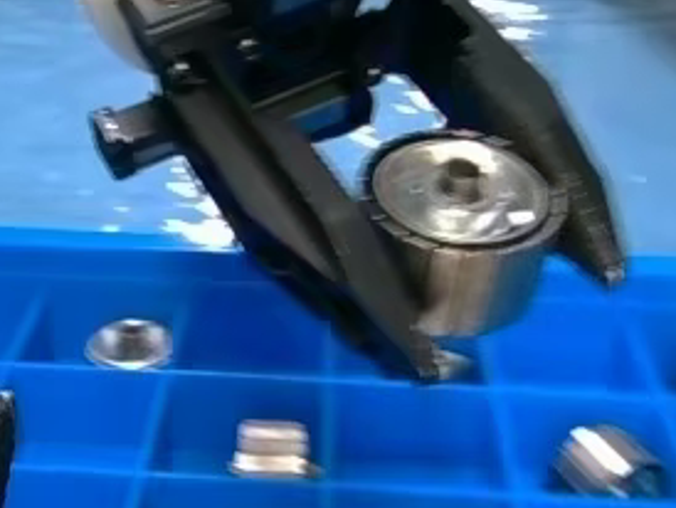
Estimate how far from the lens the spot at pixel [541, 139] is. 187 mm
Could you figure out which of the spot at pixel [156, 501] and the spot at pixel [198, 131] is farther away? the spot at pixel [156, 501]
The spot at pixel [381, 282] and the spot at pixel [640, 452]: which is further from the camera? the spot at pixel [640, 452]
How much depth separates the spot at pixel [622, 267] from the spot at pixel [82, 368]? 110 mm
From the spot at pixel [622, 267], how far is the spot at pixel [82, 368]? 173 mm
